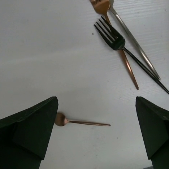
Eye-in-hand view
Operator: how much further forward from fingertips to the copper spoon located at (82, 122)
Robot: 4.4 centimetres
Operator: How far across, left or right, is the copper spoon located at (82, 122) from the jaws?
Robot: left: 3.4 centimetres
